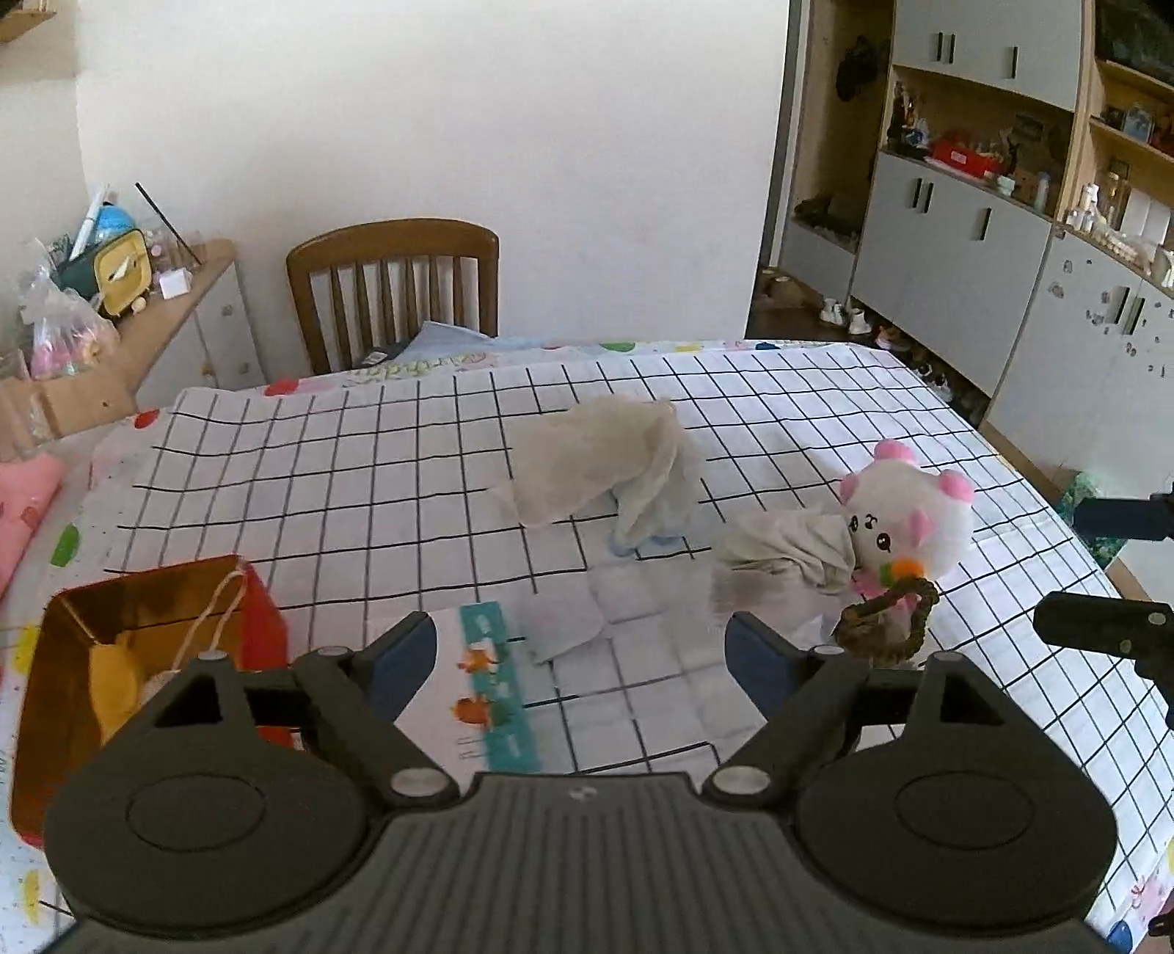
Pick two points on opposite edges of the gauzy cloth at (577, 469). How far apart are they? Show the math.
Actual size ≈ 14.3 cm
Edge pixels: (511, 461), (699, 484)
Size in pixels = √((699 − 511)² + (484 − 461)²) = 189 px
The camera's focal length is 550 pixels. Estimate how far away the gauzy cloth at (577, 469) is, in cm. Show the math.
Depth = focal length × actual size / size in pixels = 550 × 14.3 / 189 = 41.6 cm
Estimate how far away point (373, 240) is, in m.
0.961
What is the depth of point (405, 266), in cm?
103.1
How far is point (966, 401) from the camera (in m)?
1.950
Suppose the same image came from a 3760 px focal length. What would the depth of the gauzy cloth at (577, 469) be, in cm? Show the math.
Depth = focal length × actual size / size in pixels = 3760 × 14.3 / 189 = 284.5 cm
